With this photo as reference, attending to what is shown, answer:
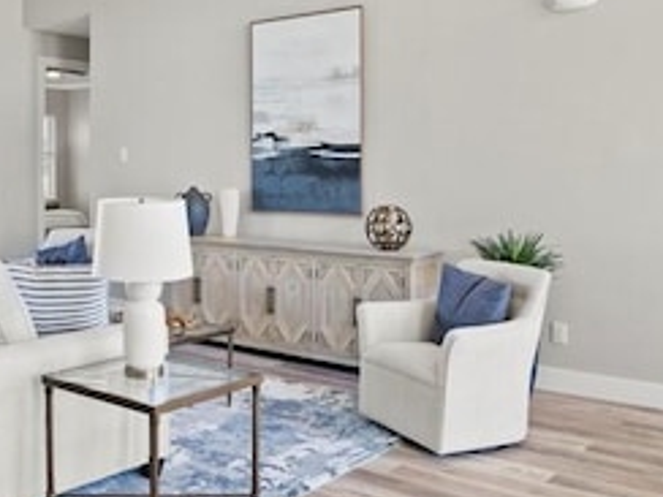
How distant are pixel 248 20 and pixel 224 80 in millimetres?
493

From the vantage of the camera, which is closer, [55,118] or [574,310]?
[574,310]

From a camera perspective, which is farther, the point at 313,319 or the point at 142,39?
the point at 142,39

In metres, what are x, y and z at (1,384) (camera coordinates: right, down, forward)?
(-1.12, 0.46, 2.70)

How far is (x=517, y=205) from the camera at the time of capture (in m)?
5.19

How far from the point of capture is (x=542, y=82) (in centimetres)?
504

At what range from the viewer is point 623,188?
4.88 m

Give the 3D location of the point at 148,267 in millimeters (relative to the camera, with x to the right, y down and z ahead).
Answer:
(-621, 64, 2744)

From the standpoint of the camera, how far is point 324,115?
227 inches

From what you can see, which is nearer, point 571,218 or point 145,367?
point 145,367

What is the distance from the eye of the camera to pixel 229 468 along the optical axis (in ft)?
11.7

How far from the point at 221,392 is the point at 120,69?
469cm

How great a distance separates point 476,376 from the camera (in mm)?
3929

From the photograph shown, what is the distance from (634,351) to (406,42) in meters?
2.20

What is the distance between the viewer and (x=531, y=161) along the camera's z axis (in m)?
5.12

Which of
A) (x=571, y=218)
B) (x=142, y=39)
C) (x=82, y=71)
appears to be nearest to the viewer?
(x=571, y=218)

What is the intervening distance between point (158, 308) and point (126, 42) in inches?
178

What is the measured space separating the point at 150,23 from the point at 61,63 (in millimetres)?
1816

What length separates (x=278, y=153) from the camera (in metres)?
6.00

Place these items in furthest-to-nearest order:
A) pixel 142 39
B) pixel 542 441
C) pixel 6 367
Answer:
pixel 142 39 → pixel 542 441 → pixel 6 367

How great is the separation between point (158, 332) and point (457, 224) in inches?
114

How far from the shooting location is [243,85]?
6.16 meters

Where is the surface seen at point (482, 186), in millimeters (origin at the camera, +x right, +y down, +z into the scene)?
(853, -396, 5284)
